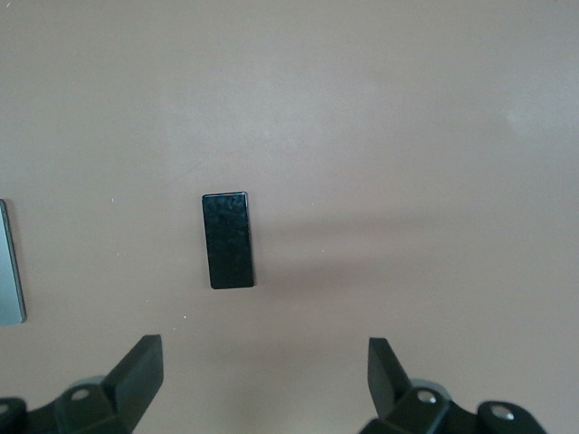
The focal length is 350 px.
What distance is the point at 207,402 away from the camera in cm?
61.7

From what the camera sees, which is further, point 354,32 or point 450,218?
point 450,218

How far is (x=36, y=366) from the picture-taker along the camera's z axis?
0.604 metres

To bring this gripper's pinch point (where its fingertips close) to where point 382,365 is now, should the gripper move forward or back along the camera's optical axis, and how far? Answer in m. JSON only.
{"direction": "back", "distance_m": 0.041}

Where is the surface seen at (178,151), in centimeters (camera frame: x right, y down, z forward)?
(-18.0, -10.7, 55.6)

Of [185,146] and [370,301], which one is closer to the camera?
[185,146]

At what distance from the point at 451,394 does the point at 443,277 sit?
0.720ft

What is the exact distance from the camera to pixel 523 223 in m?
0.578

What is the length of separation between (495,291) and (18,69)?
85.0 centimetres

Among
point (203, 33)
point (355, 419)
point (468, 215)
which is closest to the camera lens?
point (203, 33)

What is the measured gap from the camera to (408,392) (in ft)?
0.350

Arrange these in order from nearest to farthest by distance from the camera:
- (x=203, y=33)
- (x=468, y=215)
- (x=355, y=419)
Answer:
(x=203, y=33) < (x=468, y=215) < (x=355, y=419)

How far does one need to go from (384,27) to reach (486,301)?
1.574 feet

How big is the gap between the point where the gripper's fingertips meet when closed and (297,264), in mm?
421

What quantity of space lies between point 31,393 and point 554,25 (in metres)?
1.057

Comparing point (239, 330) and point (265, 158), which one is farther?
point (239, 330)

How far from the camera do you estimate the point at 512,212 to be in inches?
22.64

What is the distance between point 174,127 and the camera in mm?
551

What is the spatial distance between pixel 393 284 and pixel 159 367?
0.497 metres

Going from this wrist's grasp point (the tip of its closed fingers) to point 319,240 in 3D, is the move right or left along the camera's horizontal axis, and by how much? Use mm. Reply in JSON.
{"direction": "right", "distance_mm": 57}

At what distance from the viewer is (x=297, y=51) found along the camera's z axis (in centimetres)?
53.7

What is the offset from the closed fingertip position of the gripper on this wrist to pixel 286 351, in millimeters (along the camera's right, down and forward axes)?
(1, 170, 441)

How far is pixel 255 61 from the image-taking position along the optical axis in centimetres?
53.8

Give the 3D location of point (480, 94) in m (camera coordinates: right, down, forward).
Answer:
(0.299, -0.196, 0.548)

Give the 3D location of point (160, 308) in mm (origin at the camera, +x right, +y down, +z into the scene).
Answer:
(-223, 154, 592)

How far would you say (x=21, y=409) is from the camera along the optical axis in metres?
0.117

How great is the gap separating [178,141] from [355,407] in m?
0.549
